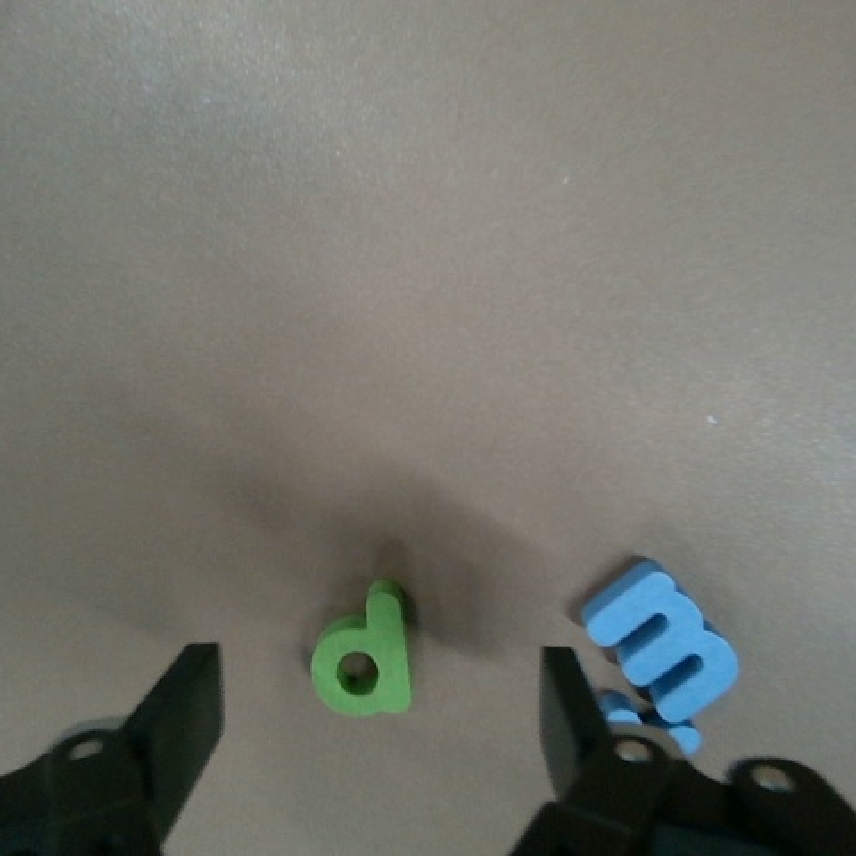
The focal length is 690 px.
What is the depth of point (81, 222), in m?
0.159
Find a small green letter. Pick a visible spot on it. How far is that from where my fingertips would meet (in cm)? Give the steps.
Where the fingertips would meet: pixel (379, 697), depth: about 16.4 cm
Small green letter: pixel (375, 637), depth: about 16.7 cm
Ahead = object depth - fingertip depth = 16.7 - 16.4 = 0.3 cm
Right of the fingertips: about -0.1 cm
Down from the fingertips: about -1.3 cm
Straight-line distance = sqrt(ahead^2 + right^2 + down^2) = sqrt(0.3^2 + (-0.1)^2 + (-1.3)^2) = 1.3 cm
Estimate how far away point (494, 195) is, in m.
0.155
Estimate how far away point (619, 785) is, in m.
0.101
